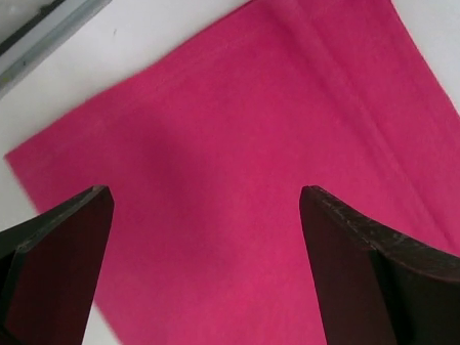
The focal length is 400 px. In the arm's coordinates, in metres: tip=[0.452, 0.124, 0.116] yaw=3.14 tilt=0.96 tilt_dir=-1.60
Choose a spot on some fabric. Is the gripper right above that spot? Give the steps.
Fabric: at (308, 87)
Spot straight below the gripper: (204, 186)
Gap right in the image: about 0.065 m
Gap up in the image: about 0.061 m
Image right, in the arm's axes = (cos(yaw), sin(yaw)) = (cos(3.14), sin(3.14)) = (-1.000, 0.002)
Image up, in the arm's axes = (-sin(yaw), cos(yaw)) = (-0.002, -1.000)
Move = gap right * image right + gap up * image up = 0.065 * (-1.000, 0.002) + 0.061 * (-0.002, -1.000) = (-0.065, -0.061) m
New position = tip + move = (0.452, 0.124) + (-0.065, -0.061) = (0.387, 0.063) m
Length of the move = sqrt((-0.065)^2 + (-0.061)^2) = 0.089 m
Lined up (within 0.02 m)? 0.089 >= 0.02, so no
